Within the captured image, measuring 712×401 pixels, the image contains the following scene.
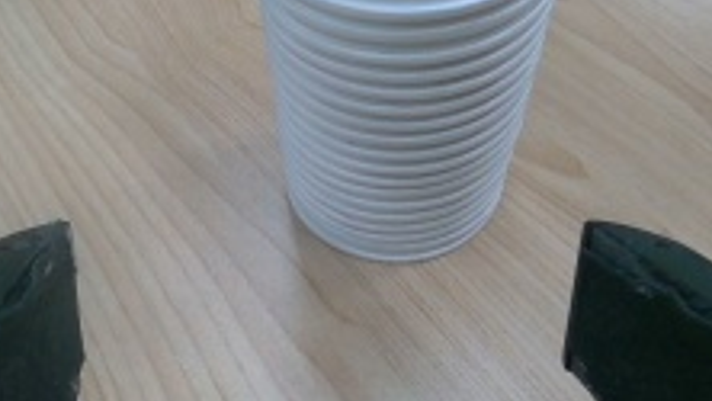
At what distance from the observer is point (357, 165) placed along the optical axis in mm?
186

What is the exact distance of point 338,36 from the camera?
15.5 cm

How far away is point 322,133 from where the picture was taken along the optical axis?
0.182 metres

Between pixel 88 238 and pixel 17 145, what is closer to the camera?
pixel 88 238

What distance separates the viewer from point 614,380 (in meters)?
0.090

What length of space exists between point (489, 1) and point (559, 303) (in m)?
0.099

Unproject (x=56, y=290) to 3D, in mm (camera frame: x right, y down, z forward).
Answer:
(-37, 11, 83)

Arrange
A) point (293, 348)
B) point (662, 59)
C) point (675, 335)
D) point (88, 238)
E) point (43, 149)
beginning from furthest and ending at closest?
point (662, 59) → point (43, 149) → point (88, 238) → point (293, 348) → point (675, 335)

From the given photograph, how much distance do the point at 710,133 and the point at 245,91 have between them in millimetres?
162

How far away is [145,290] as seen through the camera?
214 mm

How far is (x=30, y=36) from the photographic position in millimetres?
290

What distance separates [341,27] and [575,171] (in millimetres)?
120

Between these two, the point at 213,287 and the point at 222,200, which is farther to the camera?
the point at 222,200

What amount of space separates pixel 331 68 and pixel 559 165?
111 millimetres

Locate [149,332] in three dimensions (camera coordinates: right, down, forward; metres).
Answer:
(-0.063, 0.040, 0.206)

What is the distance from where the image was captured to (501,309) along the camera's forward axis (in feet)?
0.691

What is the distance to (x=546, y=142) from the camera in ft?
0.817

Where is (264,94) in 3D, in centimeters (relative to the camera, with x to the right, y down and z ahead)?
(-3.5, -4.0, 26.6)

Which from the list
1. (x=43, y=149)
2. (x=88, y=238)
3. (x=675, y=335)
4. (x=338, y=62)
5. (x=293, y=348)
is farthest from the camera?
(x=43, y=149)

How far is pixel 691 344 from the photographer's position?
77mm

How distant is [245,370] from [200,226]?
0.055 m

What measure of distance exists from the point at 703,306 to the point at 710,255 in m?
0.160

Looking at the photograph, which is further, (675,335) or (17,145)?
(17,145)
